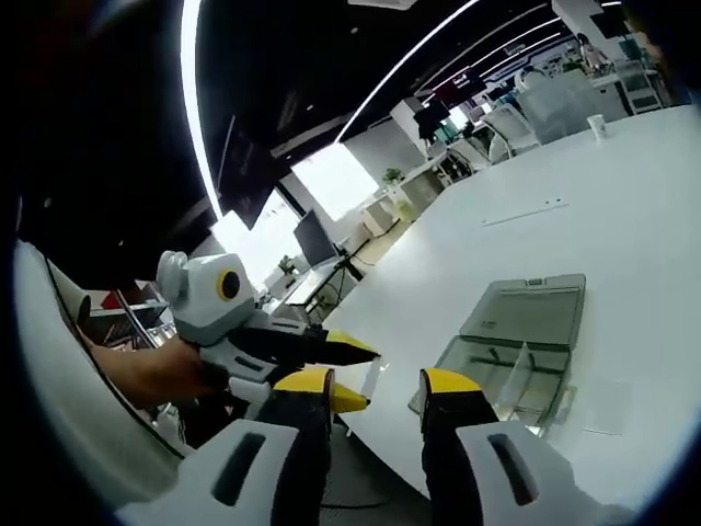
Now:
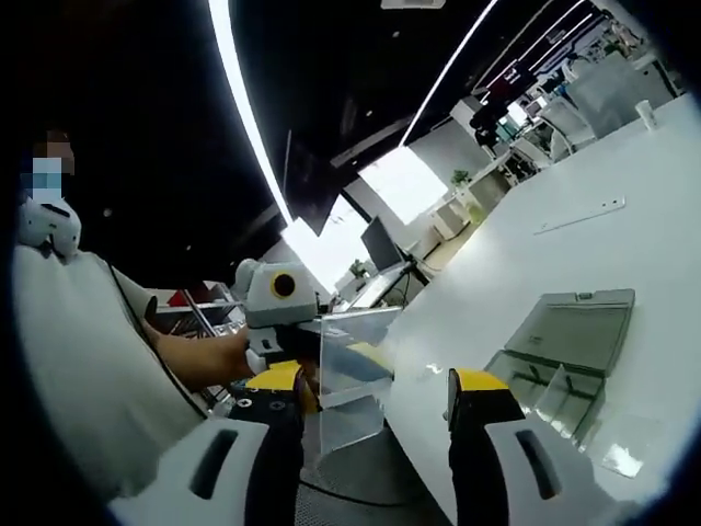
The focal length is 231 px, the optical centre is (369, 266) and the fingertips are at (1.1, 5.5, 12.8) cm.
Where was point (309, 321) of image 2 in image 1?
[249, 319]
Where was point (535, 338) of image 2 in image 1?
[488, 322]
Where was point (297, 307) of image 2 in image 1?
[242, 308]
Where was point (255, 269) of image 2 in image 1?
[188, 265]
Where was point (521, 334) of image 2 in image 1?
[474, 320]
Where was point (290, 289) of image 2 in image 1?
[236, 289]
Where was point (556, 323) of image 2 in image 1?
[509, 308]
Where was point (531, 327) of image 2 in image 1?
[484, 312]
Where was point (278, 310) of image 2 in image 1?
[225, 312]
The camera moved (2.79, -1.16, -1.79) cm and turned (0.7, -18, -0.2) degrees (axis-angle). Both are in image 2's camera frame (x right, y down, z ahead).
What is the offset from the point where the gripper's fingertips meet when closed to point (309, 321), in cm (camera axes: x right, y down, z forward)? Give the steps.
Same point in image 1: (249, 319)
Lens distortion: too large to triangulate
Estimated depth ≈ 23.5 cm
Right of the camera ≈ -6.4 cm
Down from the camera ≈ 5.9 cm
From the fingertips = (right, down, depth) - fingertips = (-6.4, 5.9, 23.5) - (1.1, 5.5, 12.8) = (-7.5, 0.4, 10.7) cm
If I closed now, would that point be between the fingertips? no
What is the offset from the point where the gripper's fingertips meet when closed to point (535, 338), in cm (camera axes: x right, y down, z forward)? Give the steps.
Same point in image 1: (488, 322)
Lens distortion: too large to triangulate
Estimated depth ≈ 23.7 cm
Right of the camera ≈ 21.8 cm
Down from the camera ≈ 9.5 cm
From the fingertips = (right, down, depth) - fingertips = (21.8, 9.5, 23.7) - (1.1, 5.5, 12.8) = (20.7, 4.0, 10.9) cm
If I closed now, would that point be between the fingertips? no
